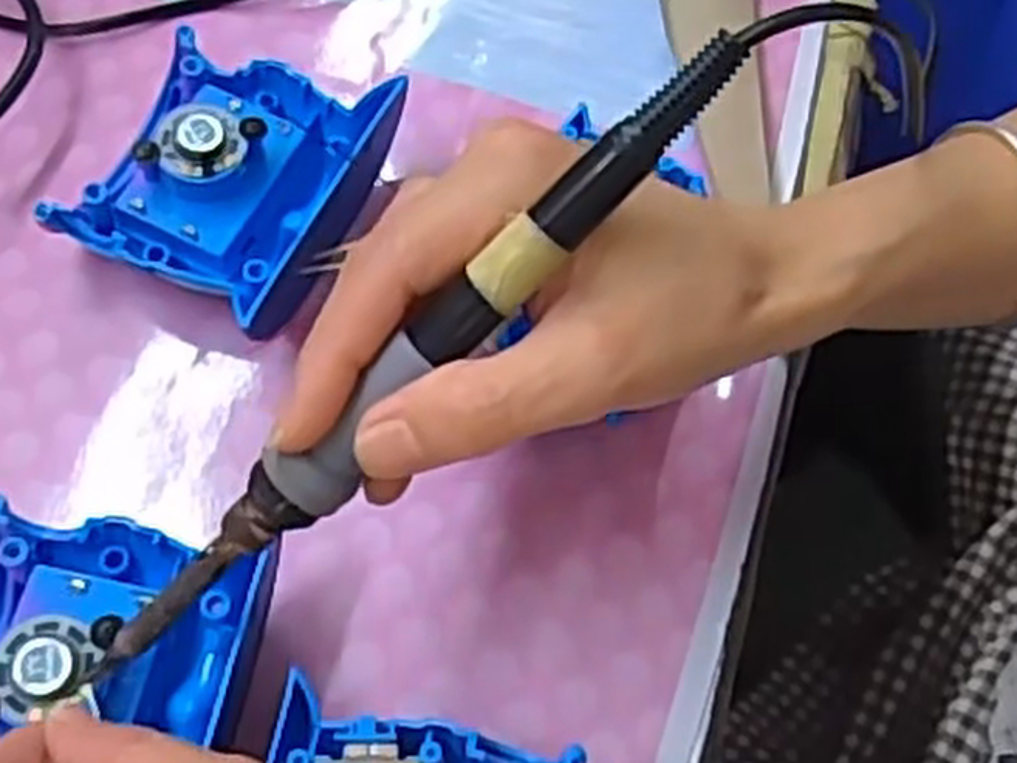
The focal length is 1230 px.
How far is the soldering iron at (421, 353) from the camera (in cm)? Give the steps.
Edges: (66, 700), (750, 32)
True span across the line of sight ≈ 21.2 cm
Span in pixels = √((750 − 66)² + (700 − 32)²) = 956 px
Depth = focal length × true span ÷ span in pixels = 1230 × 21.2 ÷ 956 = 27.3 cm
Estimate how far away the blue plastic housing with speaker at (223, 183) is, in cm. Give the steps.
Edges: (400, 75), (260, 340)
True span across the line of sight ≈ 9.5 cm
Span in pixels = √((400 − 260)² + (340 − 75)²) = 300 px
Depth = focal length × true span ÷ span in pixels = 1230 × 9.5 ÷ 300 = 39.0 cm
